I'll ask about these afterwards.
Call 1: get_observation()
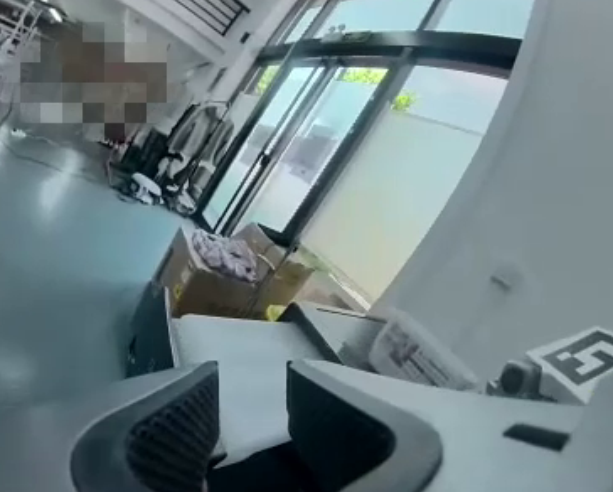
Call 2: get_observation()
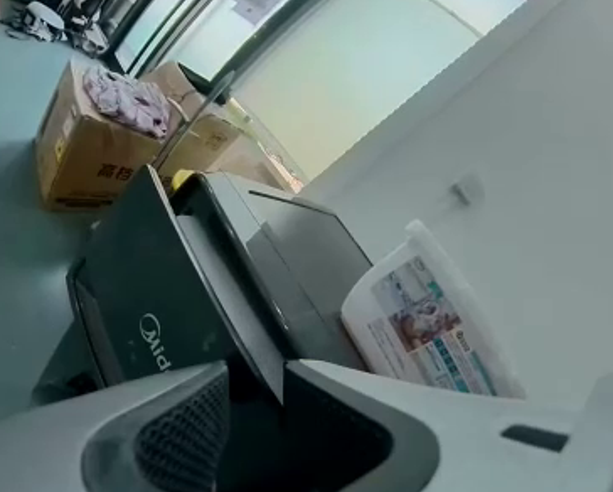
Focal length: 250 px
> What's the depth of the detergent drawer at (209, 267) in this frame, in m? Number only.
0.13
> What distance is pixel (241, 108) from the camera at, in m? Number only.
1.36
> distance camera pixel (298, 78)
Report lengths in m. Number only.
1.26
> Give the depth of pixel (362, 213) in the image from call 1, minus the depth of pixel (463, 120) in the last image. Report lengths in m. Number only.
0.94
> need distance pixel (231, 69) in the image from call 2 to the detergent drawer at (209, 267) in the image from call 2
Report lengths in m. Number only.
1.65
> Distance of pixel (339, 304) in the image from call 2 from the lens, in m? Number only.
0.23
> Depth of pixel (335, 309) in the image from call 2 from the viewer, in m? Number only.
0.21
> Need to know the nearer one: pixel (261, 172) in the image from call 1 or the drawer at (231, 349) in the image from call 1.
drawer at (231, 349) in the image from call 1
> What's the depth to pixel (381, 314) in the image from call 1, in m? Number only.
1.15
